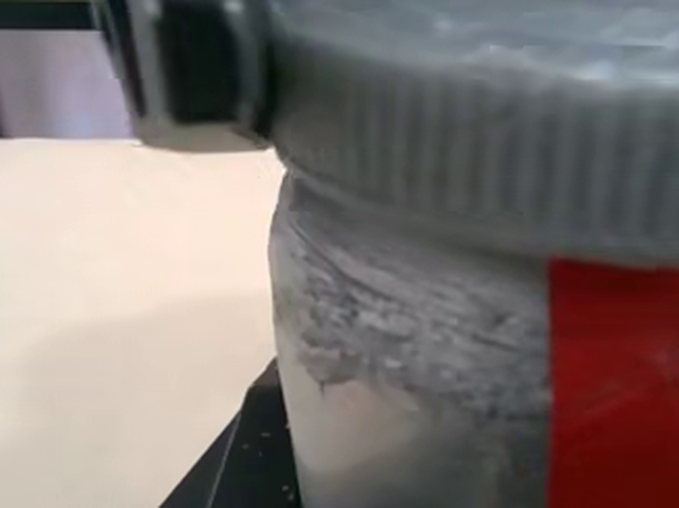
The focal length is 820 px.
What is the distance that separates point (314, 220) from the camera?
0.193 feet

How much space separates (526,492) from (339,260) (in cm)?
2.0

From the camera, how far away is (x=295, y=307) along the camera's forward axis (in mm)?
60

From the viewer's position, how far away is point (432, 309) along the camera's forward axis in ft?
0.176

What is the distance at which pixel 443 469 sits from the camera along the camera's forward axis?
54 mm

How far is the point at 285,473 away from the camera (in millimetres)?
67

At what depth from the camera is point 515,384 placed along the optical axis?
2.04 inches

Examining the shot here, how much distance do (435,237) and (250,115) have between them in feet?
0.047

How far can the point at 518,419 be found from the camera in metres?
0.052

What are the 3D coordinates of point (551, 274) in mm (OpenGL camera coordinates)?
(14, -1, -52)

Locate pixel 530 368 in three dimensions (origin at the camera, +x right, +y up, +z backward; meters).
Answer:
(0.012, -0.007, -0.052)

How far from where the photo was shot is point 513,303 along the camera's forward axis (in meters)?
0.052
